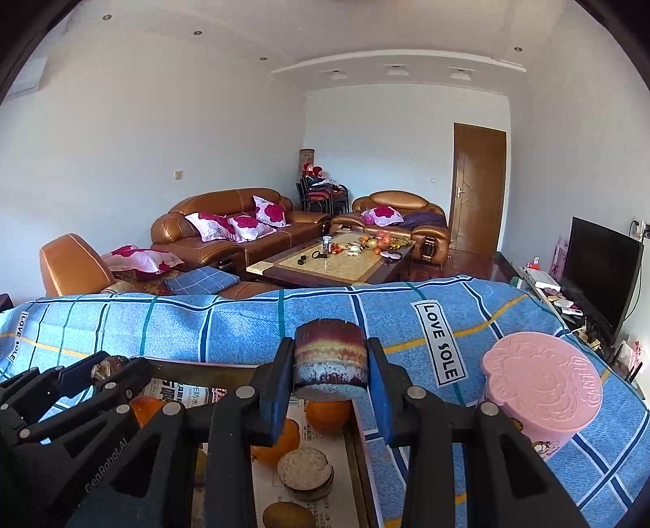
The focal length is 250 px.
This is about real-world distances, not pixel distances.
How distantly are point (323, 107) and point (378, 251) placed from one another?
3.54 m

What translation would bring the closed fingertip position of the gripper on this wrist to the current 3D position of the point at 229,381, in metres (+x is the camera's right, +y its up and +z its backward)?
(-0.085, -0.050, -0.058)

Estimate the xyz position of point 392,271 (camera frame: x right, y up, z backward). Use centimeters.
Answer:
(39.7, 4.9, -149.6)

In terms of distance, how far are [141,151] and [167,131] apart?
374mm

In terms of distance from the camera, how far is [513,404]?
98 millimetres

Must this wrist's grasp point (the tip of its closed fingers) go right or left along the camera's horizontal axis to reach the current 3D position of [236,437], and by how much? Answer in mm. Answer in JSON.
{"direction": "left", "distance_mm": 26}

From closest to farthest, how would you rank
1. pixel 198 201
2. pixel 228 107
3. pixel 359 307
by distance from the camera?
1. pixel 359 307
2. pixel 198 201
3. pixel 228 107

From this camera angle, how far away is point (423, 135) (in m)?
3.33

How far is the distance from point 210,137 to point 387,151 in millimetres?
2713

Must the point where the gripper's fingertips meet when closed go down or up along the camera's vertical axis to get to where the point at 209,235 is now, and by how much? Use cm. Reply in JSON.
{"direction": "up", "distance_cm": 41.1}

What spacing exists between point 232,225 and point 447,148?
3395mm

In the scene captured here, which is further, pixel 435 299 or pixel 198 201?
pixel 198 201

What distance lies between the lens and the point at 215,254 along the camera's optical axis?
1.76 m

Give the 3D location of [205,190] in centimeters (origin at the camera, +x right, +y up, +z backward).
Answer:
(-142.5, 103.9, -252.5)

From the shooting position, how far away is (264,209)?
9.264ft

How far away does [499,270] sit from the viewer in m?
3.03

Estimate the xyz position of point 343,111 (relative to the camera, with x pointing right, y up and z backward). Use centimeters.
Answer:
(28.0, 293.1, -363.6)

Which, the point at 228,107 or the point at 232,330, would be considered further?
the point at 228,107

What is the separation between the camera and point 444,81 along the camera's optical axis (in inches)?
106.54

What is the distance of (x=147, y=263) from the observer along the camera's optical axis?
1107 millimetres

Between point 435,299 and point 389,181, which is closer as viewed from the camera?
point 435,299

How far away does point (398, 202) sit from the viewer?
135.54 inches

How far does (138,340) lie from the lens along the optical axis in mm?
208

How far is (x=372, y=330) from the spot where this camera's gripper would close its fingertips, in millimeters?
119

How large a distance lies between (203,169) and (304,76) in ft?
7.98

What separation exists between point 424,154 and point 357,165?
115.5cm

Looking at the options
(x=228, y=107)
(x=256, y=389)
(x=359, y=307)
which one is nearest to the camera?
(x=256, y=389)
